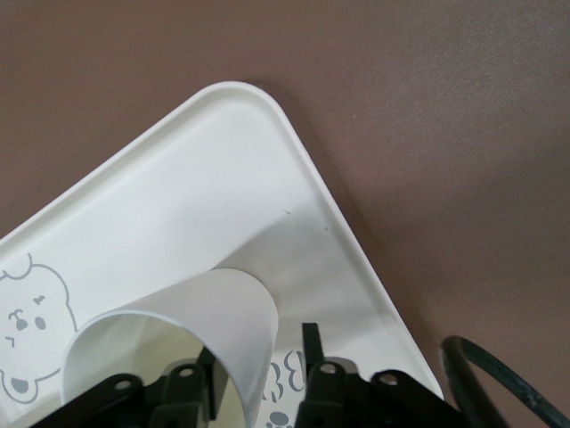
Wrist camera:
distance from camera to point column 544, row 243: 6.5 in.
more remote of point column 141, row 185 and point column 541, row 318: Point column 141, row 185.
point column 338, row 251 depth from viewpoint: 7.2 in.
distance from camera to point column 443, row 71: 6.4 in.
